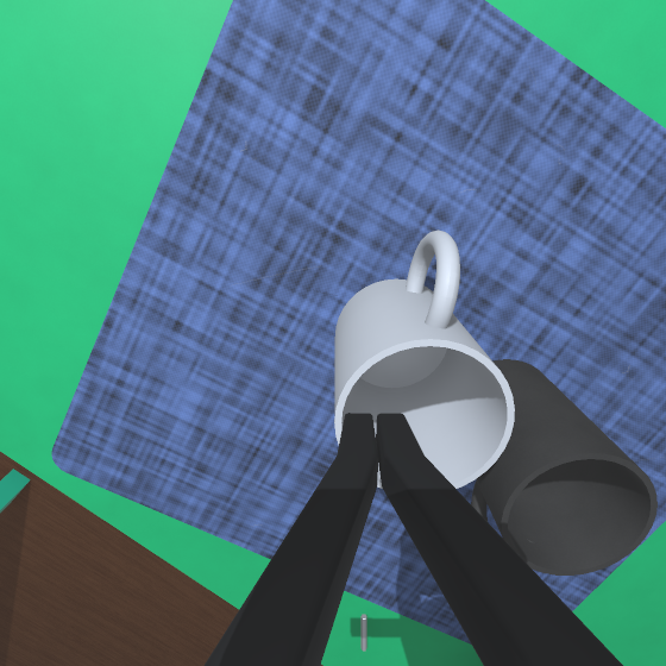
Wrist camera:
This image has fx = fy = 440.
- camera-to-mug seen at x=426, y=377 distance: 29.0 centimetres.
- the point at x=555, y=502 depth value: 25.5 centimetres.
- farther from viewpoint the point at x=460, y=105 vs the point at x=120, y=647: The point at x=120, y=647.
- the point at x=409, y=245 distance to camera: 26.5 centimetres.
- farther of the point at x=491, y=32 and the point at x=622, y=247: The point at x=622, y=247.
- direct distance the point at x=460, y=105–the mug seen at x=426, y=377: 16.0 centimetres.
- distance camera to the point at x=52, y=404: 30.5 centimetres.
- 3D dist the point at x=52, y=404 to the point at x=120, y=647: 192.6 centimetres.
